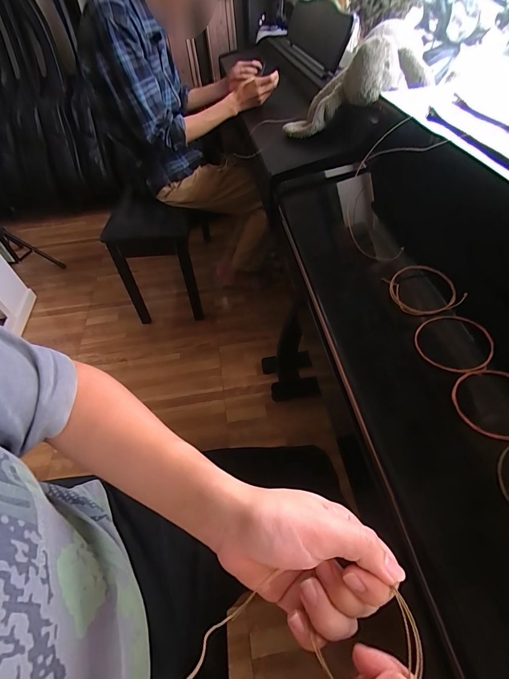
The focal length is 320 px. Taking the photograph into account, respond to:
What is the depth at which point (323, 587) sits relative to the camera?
7.71 inches

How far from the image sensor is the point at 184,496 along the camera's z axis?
0.233 m

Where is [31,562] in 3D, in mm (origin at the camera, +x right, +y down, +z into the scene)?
(-143, 142, 203)

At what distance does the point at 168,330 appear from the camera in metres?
1.476

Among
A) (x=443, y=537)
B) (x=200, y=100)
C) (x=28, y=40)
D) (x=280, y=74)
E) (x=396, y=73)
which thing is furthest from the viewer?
(x=28, y=40)

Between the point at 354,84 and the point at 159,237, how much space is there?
2.388ft

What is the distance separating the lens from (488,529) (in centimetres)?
105.1

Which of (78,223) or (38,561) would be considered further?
(78,223)

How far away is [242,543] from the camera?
0.201 meters

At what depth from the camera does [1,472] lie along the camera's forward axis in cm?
21.3

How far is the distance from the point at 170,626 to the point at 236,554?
0.230 m

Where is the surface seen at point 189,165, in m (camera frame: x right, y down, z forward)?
(-0.247, -0.663, 1.216)

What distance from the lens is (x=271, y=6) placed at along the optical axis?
1.508 meters

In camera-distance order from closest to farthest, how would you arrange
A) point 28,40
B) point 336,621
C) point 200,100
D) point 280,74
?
1. point 336,621
2. point 280,74
3. point 200,100
4. point 28,40

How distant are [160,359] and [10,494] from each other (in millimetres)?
1198

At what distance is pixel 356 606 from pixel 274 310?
142.8 cm

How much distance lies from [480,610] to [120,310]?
1788 millimetres

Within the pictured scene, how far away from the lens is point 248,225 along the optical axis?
55.44 inches

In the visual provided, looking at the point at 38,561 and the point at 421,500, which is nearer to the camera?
the point at 38,561

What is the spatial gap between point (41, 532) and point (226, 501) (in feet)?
0.440

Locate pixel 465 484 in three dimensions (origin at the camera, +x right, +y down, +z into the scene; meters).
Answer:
(0.756, 0.521, 1.143)

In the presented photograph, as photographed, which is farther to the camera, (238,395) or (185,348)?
(185,348)

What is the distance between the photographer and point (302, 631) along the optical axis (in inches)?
7.60
